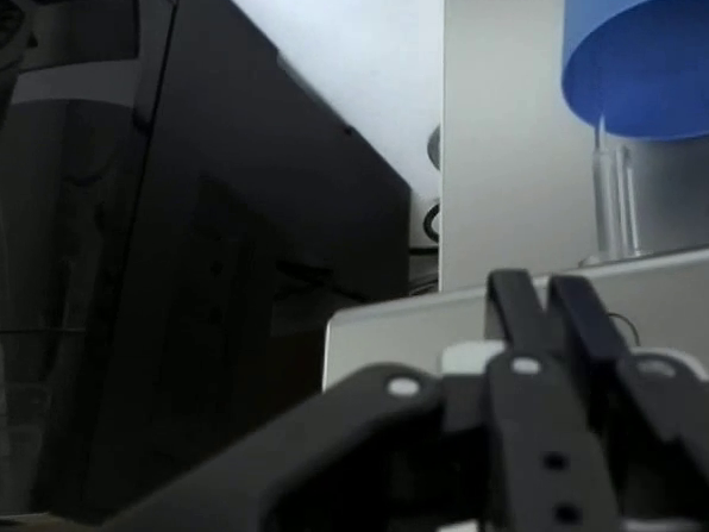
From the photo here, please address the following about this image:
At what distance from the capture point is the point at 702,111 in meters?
0.33

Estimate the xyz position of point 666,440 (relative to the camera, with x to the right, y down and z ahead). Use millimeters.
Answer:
(39, 22, 108)

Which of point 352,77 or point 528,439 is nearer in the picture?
point 528,439

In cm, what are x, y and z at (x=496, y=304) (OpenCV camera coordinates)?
(2.5, 0.7, 15.4)

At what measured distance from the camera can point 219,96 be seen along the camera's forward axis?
1.626 ft

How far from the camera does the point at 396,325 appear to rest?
10.89 inches

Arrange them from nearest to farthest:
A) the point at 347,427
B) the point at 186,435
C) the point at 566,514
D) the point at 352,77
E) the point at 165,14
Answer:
the point at 566,514
the point at 347,427
the point at 186,435
the point at 165,14
the point at 352,77

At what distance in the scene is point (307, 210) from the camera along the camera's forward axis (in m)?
0.57

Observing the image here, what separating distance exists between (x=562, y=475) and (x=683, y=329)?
0.15 meters

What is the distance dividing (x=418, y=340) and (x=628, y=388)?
14.8 centimetres

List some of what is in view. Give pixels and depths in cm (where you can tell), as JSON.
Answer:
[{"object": "clear spout", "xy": [613, 202]}, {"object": "black coffee machine", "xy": [25, 219], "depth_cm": 41.4}]

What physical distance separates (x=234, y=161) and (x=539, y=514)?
1.406ft

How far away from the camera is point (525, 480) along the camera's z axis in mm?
94

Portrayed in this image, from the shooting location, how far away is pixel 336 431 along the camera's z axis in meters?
0.11

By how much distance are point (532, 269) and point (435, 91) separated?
0.26 meters

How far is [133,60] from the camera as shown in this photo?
45.5cm

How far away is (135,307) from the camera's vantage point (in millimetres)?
406
